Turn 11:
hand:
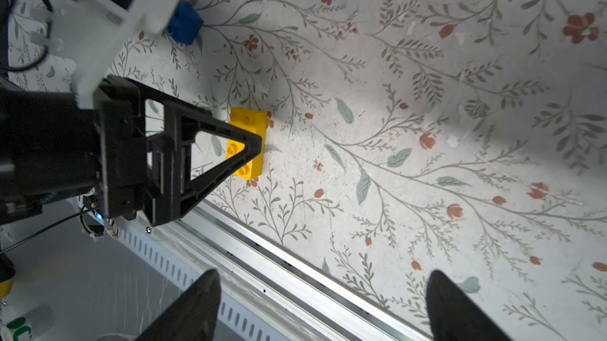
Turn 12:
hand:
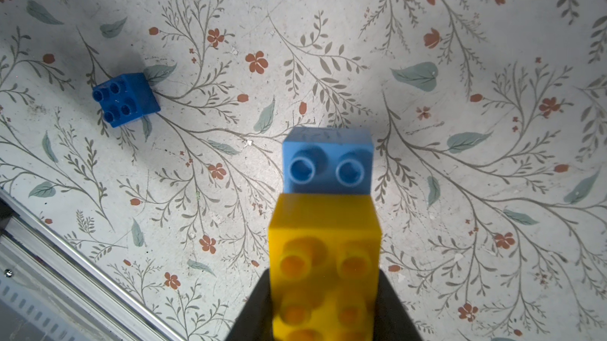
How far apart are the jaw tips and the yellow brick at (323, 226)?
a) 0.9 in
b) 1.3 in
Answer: b
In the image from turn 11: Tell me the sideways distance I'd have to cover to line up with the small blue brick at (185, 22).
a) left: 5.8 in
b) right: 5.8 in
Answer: a
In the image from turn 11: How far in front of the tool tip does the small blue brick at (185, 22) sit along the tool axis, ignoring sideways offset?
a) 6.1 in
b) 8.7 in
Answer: b
